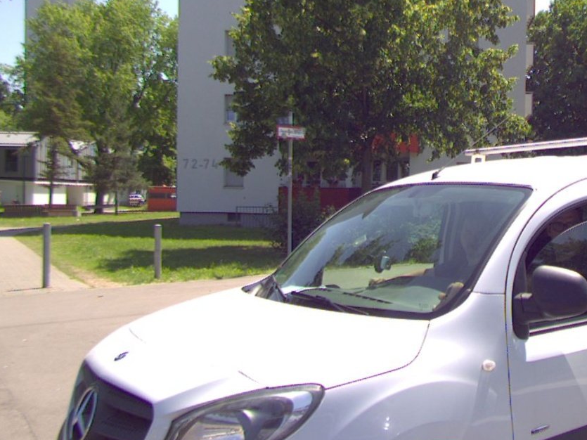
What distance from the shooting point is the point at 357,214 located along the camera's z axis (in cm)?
386

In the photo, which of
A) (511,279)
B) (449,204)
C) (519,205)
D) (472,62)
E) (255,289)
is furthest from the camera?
(472,62)

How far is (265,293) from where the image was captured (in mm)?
3847

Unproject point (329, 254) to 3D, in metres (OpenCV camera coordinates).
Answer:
(0.21, 0.18, 3.85)

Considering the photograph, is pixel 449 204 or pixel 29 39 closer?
pixel 449 204

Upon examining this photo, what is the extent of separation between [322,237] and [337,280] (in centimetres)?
28

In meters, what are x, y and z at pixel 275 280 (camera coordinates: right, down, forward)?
(-0.08, 0.31, 3.90)

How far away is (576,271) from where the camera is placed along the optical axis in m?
3.23

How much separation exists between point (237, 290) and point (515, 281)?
153 cm

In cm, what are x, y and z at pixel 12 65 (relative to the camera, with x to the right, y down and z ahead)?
(-2194, -1202, 6182)

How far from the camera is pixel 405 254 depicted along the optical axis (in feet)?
10.8

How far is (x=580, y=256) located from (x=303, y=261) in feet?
4.85

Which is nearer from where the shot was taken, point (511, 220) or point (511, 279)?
point (511, 220)

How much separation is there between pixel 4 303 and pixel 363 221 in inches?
280

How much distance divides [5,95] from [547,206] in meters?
63.8

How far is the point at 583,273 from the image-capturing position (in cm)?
316

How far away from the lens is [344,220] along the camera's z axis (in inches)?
156

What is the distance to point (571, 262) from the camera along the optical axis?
341cm

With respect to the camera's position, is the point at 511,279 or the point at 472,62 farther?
the point at 472,62

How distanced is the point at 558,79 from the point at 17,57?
4887 centimetres

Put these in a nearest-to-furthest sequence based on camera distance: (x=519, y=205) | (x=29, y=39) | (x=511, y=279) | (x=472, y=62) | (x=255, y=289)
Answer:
(x=519, y=205), (x=255, y=289), (x=511, y=279), (x=472, y=62), (x=29, y=39)

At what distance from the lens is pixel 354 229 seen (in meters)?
3.91

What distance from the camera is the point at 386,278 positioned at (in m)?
4.10
